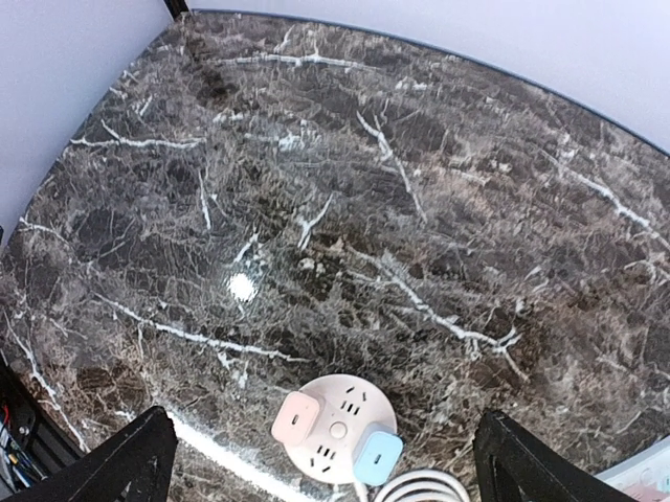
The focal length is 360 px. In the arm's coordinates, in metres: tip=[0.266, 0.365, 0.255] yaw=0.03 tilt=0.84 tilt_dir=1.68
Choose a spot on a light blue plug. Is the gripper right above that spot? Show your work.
Light blue plug: at (375, 462)
Where the gripper would land: (351, 405)
Gap right in the picture ≈ 0.019 m
Gap up in the picture ≈ -0.045 m
Picture right, in the arm's axes = (cos(yaw), sin(yaw)) = (cos(0.03), sin(0.03)) = (1.000, 0.030)
Picture up, in the arm's axes = (-sin(yaw), cos(yaw)) = (-0.030, 1.000)
Move = gap right × picture right + gap up × picture up = 0.019 × (1.000, 0.030) + (-0.045) × (-0.030, 1.000) = (0.020, -0.044) m
New position = tip + move = (0.266, 0.365) + (0.020, -0.044) = (0.286, 0.321) m
Length of the move = √(0.020² + (-0.044)²) = 0.048 m
Lined up (within 0.02 m)? 0.048 ≥ 0.02, so no
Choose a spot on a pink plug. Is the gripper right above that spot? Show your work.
Pink plug: at (296, 417)
Where the gripper would land: (351, 405)
Gap right in the picture ≈ -0.040 m
Gap up in the picture ≈ -0.008 m
Picture right, in the arm's axes = (cos(yaw), sin(yaw)) = (cos(0.03), sin(0.03)) = (1.000, 0.030)
Picture up, in the arm's axes = (-sin(yaw), cos(yaw)) = (-0.030, 1.000)
Move = gap right × picture right + gap up × picture up = -0.040 × (1.000, 0.030) + (-0.008) × (-0.030, 1.000) = (-0.040, -0.009) m
New position = tip + move = (0.266, 0.365) + (-0.040, -0.009) = (0.226, 0.356) m
Length of the move = √((-0.040)² + (-0.009)²) = 0.041 m
Lined up (within 0.02 m)? 0.041 ≥ 0.02, so no
